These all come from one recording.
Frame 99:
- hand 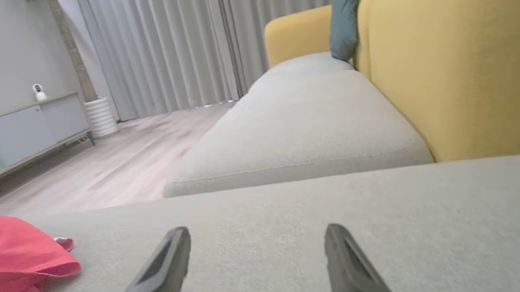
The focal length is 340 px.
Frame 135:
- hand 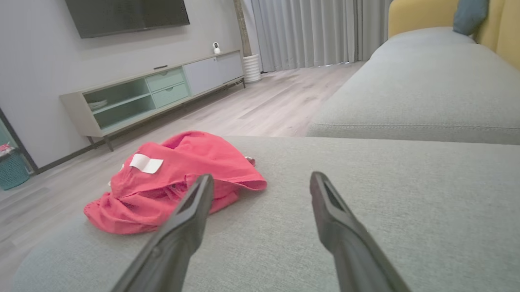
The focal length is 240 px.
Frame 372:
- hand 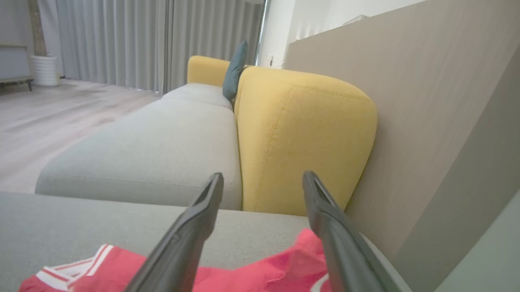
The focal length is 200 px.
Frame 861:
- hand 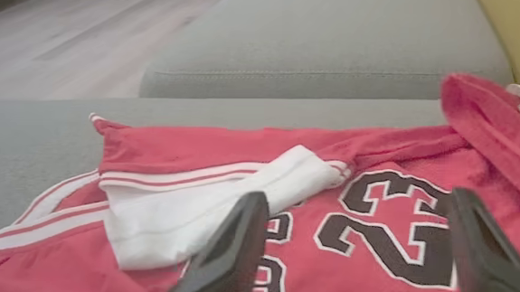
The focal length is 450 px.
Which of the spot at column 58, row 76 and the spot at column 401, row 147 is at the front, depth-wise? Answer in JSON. {"answer": "spot at column 401, row 147"}
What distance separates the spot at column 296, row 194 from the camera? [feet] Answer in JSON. {"answer_ft": 0.9}
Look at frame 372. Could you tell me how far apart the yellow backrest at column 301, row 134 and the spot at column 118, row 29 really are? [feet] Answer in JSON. {"answer_ft": 12.6}
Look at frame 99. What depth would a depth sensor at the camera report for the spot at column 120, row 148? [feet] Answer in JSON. {"answer_ft": 9.0}
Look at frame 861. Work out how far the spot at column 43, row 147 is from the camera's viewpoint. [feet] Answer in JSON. {"answer_ft": 1.4}
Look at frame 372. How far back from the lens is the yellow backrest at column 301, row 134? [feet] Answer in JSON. {"answer_ft": 1.6}
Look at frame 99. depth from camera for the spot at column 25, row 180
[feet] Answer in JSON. {"answer_ft": 8.1}
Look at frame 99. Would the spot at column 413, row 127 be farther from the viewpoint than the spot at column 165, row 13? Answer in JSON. {"answer": false}
